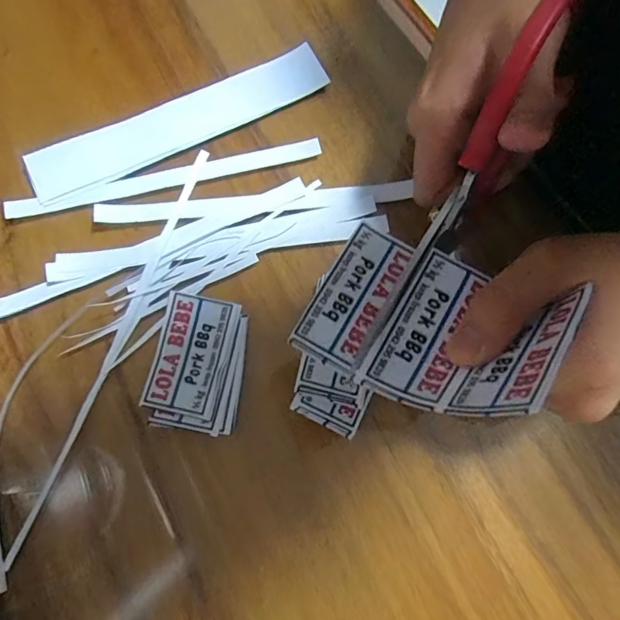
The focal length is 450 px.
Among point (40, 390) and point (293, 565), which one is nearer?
point (293, 565)

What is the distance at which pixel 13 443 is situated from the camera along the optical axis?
271mm

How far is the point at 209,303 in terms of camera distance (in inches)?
11.00

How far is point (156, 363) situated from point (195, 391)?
31 mm

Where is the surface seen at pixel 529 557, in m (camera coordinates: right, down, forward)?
(0.124, 0.140, 0.253)

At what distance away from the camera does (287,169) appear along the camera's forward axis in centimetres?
31.3

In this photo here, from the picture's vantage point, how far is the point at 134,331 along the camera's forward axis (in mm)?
280

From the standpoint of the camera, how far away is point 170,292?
28.3 centimetres

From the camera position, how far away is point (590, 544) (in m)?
0.254

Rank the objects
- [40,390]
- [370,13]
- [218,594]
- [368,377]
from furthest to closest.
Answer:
[370,13] > [40,390] > [218,594] > [368,377]

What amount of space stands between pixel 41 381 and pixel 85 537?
0.317ft

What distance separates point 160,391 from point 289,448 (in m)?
0.084

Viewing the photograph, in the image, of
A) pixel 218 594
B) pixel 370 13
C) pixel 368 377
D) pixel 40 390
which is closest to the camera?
pixel 368 377

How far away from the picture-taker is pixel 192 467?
0.267m

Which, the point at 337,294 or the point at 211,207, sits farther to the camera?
the point at 211,207

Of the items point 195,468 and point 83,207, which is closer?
point 195,468

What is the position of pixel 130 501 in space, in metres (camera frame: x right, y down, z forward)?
(-0.106, 0.113, 0.264)

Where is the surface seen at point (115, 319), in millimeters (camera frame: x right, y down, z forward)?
(-125, 6, 288)

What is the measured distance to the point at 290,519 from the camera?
25.7 cm

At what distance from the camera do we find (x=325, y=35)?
0.346 metres

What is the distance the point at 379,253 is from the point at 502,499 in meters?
0.162

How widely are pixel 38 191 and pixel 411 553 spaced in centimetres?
32.9

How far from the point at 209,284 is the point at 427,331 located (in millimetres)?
146
